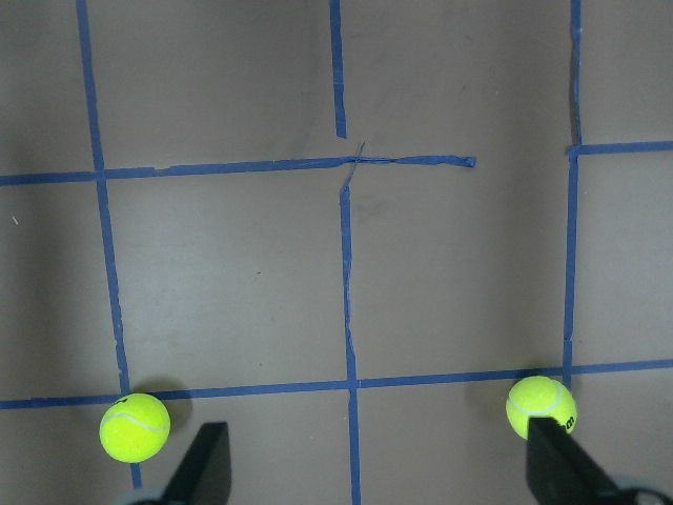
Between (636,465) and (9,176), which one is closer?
(9,176)

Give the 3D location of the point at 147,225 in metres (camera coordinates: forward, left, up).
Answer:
(0.502, 0.195, 0.029)

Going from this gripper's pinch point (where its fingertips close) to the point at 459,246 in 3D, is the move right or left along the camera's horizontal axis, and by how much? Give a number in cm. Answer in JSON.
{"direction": "right", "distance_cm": 11.6}

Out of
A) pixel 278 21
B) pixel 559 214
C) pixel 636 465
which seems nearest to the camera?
pixel 278 21

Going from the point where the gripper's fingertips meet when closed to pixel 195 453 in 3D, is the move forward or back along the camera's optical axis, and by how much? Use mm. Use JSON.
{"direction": "back", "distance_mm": 36}

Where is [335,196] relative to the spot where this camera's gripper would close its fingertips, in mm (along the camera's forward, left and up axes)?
(344, 14, 118)

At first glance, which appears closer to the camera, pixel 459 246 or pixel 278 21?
pixel 278 21

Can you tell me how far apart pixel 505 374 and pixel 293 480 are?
0.265m

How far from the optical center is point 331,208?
1.661 feet

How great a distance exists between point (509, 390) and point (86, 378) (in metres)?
0.462

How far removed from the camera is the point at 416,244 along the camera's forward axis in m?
0.515

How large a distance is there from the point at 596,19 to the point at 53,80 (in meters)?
0.542

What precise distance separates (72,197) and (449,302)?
16.00 inches

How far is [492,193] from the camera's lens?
1.673 feet

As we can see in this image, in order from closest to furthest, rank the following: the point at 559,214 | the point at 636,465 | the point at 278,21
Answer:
the point at 278,21, the point at 559,214, the point at 636,465

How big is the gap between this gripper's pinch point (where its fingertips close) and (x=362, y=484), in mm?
445

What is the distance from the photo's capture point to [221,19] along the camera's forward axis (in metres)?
0.474

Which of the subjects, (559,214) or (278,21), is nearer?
(278,21)

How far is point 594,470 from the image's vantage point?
0.372ft

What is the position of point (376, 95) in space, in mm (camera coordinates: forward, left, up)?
(490, -39, 160)

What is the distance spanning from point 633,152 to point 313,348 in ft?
1.297

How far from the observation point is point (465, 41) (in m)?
0.486

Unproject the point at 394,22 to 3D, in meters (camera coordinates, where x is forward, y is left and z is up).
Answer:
(0.480, -0.056, 0.228)

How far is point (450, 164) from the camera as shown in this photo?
0.504 m

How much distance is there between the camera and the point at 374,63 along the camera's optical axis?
0.486m

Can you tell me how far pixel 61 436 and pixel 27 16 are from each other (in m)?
0.434

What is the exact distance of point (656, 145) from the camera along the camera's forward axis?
508mm
